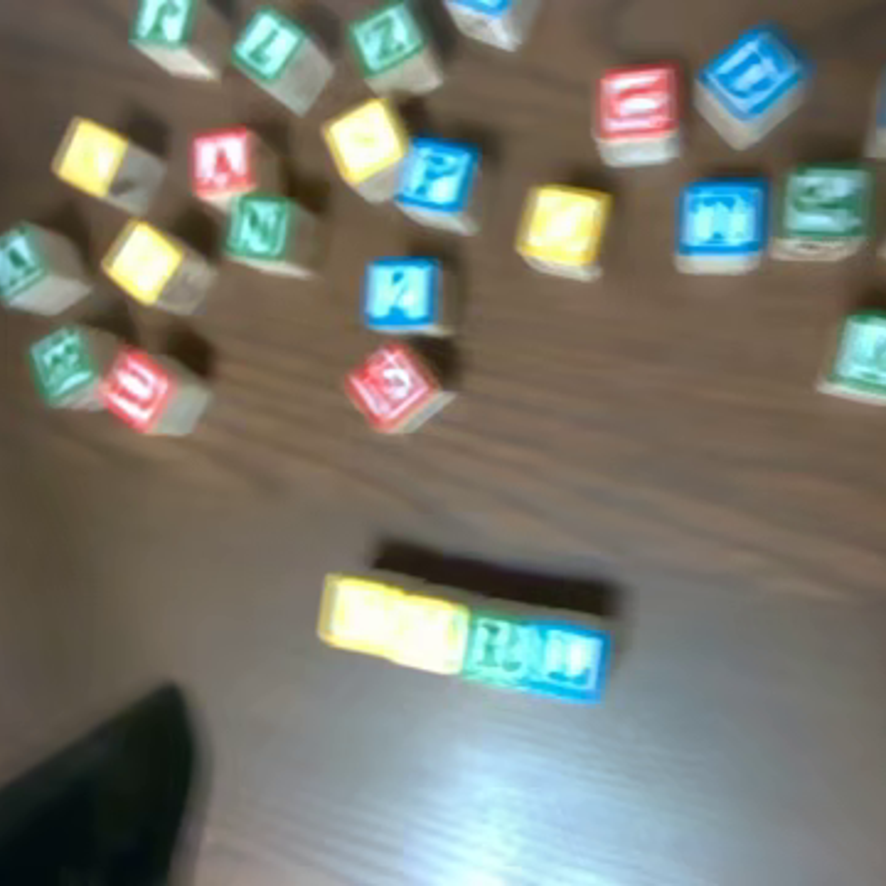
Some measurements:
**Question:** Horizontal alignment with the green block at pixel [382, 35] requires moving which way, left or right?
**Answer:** left

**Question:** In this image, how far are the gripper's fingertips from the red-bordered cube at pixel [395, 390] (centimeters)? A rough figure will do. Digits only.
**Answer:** 27

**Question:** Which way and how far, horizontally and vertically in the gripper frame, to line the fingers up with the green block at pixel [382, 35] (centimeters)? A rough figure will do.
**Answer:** 8 left and 9 up

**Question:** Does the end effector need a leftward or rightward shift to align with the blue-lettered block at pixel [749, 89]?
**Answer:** right

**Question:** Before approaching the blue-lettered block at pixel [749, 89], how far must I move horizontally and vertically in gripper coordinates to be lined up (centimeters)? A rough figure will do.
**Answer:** 8 right and 7 up

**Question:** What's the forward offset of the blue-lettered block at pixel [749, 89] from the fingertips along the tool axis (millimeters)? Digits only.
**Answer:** 285

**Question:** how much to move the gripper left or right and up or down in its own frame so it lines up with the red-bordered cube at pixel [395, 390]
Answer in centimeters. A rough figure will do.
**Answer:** 7 left and 5 down

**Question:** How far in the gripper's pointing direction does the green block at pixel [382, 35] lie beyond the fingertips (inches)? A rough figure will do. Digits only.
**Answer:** 13

